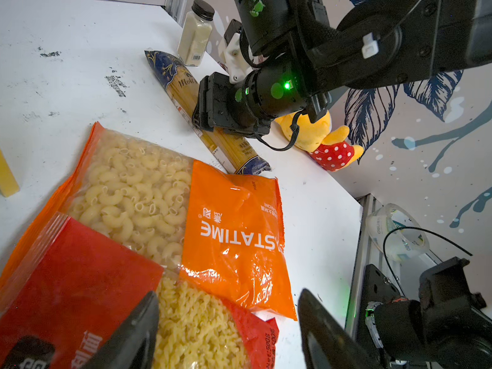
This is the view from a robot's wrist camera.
If this photo were printed and then turned round through a half circle, which side would the plush toy be on, left or right?
A. left
B. right
=> A
Is the plush toy neither left of the centre nor in the exact middle of the photo?
A. yes
B. no
=> A
